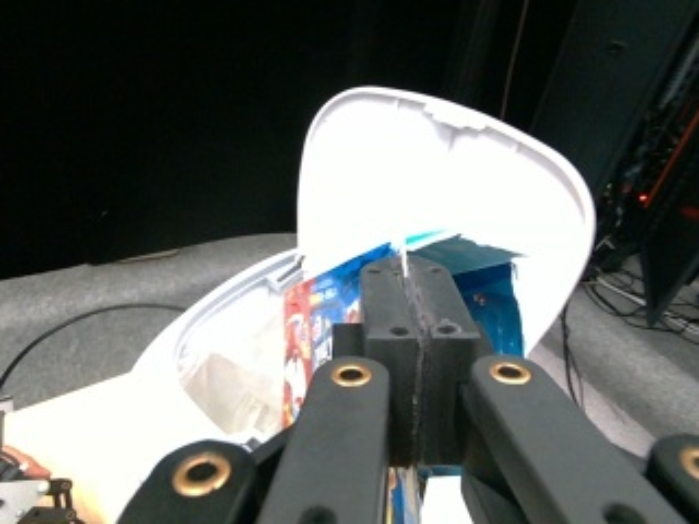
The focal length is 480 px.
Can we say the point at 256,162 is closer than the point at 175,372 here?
No

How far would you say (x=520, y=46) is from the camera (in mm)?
1422

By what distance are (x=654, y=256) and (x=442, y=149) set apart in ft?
6.065

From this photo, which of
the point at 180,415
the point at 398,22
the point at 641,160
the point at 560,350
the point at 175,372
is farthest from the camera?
the point at 641,160

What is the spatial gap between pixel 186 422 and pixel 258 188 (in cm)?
143.9

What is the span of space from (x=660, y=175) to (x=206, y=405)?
2.037m

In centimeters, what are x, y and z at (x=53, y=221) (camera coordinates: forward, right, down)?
(134.6, -83.2, -11.4)

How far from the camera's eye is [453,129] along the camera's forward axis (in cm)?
23.2

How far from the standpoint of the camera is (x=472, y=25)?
4.532 feet

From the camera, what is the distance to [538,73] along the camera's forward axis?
1.497 m

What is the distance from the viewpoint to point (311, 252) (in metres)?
0.314

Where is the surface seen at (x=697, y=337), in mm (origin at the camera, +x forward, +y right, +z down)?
(1716, 1289, 279)

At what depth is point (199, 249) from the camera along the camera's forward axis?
1748 mm

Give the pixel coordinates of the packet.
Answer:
(306, 317)

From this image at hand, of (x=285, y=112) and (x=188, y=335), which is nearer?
(x=188, y=335)

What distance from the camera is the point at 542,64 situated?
1482mm

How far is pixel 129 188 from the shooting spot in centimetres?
138.5

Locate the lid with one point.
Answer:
(455, 186)

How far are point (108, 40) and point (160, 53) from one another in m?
0.118
